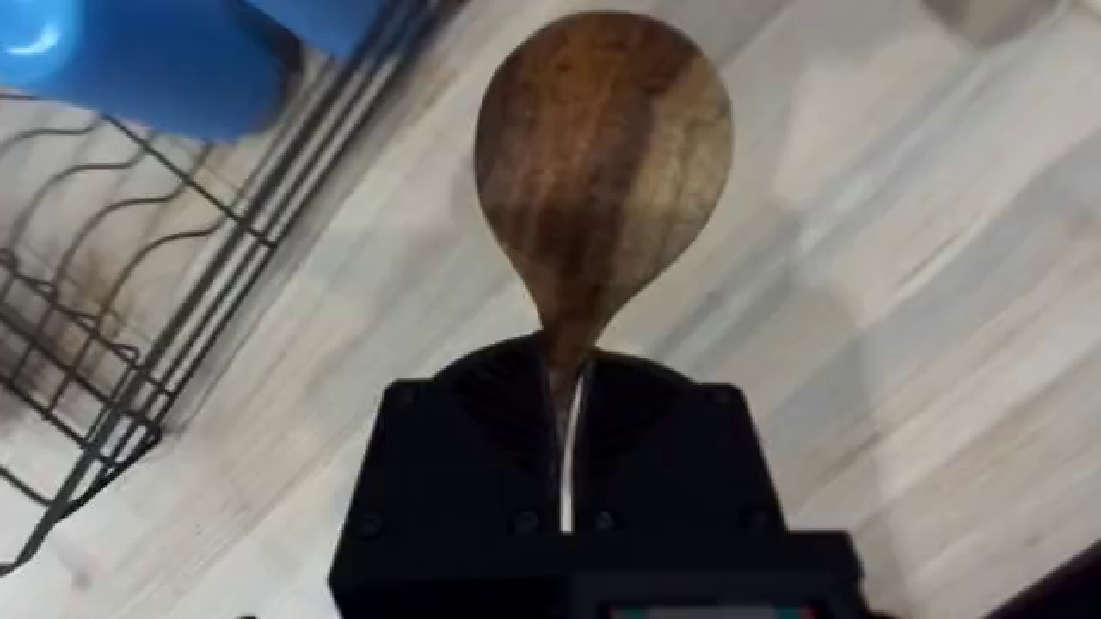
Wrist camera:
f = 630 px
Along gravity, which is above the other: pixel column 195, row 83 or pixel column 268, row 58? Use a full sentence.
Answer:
Of pixel column 195, row 83 and pixel column 268, row 58, pixel column 195, row 83 is higher.
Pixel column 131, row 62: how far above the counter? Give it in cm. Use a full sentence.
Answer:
Measured up from the counter, pixel column 131, row 62 is at 10.3cm.
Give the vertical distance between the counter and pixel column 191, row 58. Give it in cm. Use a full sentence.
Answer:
Relative to the counter, the height of pixel column 191, row 58 is 7.6cm.
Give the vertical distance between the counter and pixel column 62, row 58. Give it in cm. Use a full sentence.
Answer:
Relative to the counter, the height of pixel column 62, row 58 is 12.4cm.
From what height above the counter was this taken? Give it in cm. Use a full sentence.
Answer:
The camera is 32.7cm above the counter.
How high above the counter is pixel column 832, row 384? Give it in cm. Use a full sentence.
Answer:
Measured up from the counter, pixel column 832, row 384 is at 0.0cm.
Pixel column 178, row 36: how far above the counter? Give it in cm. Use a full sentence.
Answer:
Measured up from the counter, pixel column 178, row 36 is at 8.5cm.
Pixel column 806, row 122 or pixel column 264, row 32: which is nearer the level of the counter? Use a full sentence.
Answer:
Of pixel column 806, row 122 and pixel column 264, row 32, pixel column 806, row 122 is lower.
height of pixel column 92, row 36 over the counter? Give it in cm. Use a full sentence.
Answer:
Relative to the counter, the height of pixel column 92, row 36 is 11.9cm.
